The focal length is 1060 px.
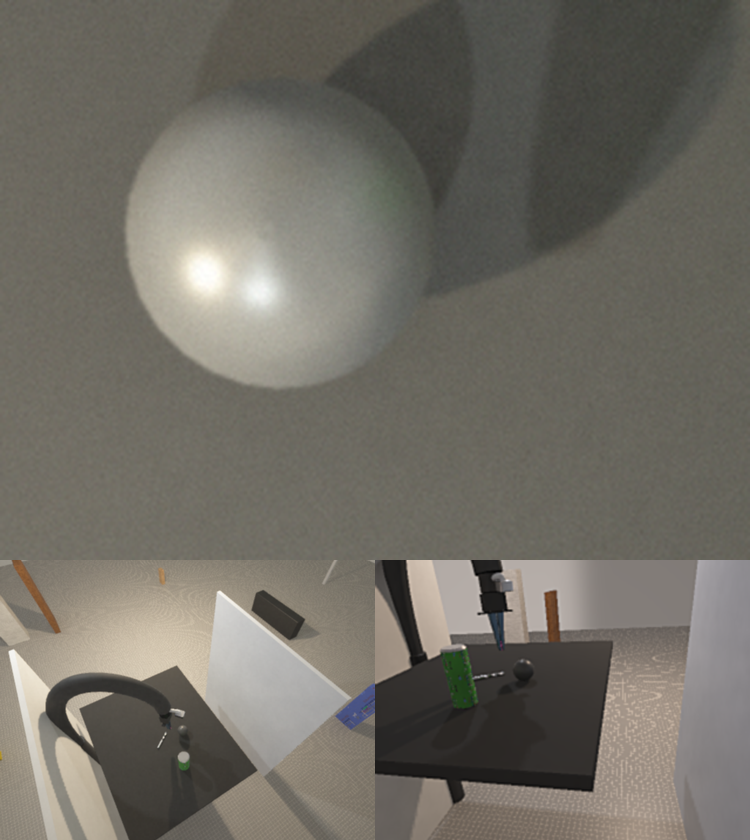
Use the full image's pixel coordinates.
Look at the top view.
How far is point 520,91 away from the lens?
0.734ft

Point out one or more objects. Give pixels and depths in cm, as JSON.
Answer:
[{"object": "ball", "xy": [281, 232], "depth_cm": 16.8}]

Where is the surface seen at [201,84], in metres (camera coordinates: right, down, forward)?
(-0.036, -0.041, 0.224)

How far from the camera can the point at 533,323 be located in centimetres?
22.5

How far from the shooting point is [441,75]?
8.81 inches

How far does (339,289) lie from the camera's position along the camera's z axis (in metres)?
0.172

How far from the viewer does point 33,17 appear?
8.83 inches

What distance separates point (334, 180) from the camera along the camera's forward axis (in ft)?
0.562

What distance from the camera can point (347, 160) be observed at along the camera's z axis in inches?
6.84

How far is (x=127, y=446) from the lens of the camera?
0.743 ft
